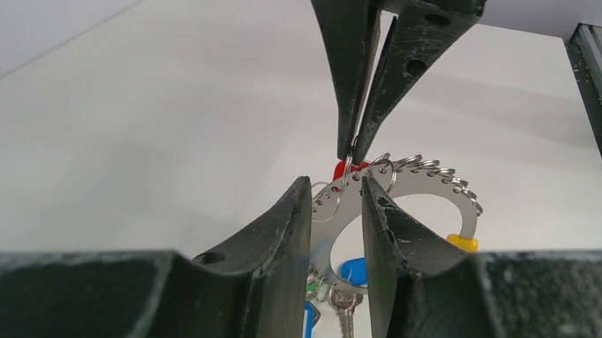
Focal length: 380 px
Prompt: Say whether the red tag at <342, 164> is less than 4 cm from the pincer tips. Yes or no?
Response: No

